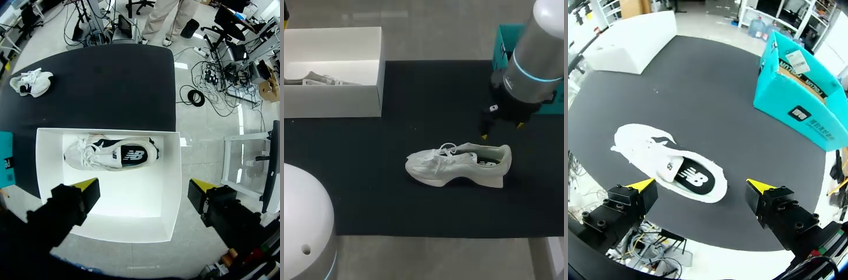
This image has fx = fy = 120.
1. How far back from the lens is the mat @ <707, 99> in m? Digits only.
0.341
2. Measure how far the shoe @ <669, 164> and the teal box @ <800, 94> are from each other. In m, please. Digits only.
0.320
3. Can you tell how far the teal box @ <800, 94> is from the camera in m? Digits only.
0.211
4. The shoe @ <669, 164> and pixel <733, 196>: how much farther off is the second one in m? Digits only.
0.069
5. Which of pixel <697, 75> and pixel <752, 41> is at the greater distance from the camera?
pixel <752, 41>
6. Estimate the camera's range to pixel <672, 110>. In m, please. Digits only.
0.326
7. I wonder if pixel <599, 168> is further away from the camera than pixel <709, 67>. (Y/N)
N
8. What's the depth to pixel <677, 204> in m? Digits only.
0.269
